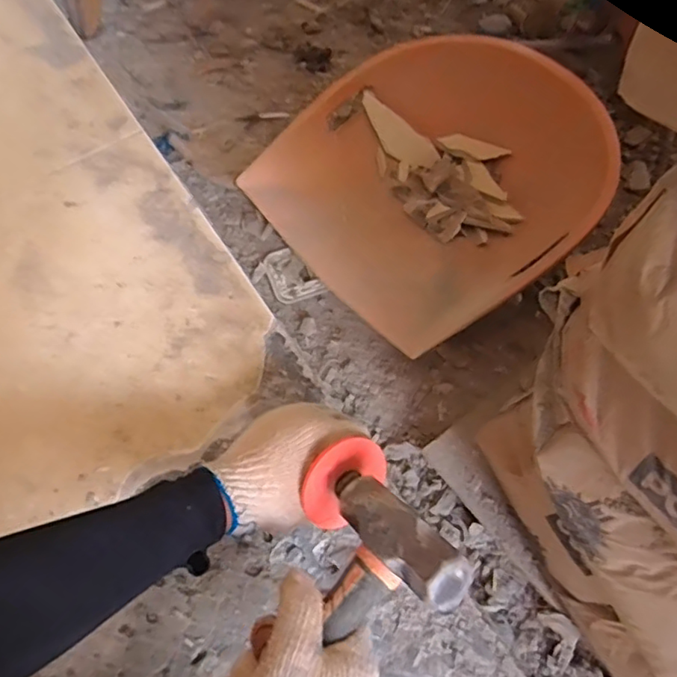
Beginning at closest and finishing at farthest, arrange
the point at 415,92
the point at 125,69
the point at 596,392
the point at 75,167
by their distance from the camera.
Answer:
the point at 596,392
the point at 75,167
the point at 415,92
the point at 125,69

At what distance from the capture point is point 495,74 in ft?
2.646

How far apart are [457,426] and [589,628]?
0.750 ft

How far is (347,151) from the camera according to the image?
0.849 meters

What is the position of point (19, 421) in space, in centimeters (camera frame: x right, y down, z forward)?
(-33.8, 8.8, 60.8)

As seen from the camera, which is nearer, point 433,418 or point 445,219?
point 433,418

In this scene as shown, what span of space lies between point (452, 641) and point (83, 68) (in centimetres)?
91.8

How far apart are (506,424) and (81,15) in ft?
3.595

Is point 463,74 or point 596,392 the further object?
point 463,74

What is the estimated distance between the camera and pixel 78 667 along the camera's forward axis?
495mm

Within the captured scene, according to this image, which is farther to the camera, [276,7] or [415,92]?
[276,7]

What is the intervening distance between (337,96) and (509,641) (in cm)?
72.9

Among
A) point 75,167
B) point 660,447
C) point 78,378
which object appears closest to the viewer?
point 660,447

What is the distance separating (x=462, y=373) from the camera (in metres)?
0.702

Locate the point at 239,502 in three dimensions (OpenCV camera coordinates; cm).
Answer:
(-7.5, 12.3, 43.2)

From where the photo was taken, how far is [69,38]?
909 millimetres

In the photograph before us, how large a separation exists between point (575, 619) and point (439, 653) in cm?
14.5

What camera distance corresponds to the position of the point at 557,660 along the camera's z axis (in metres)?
0.551

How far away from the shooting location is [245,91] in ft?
3.281

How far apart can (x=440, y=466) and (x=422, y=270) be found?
0.274 meters

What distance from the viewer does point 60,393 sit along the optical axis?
617mm

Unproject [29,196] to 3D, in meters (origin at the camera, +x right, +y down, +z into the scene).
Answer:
(-0.403, -0.186, 0.749)

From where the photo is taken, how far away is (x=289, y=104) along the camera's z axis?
0.987 metres
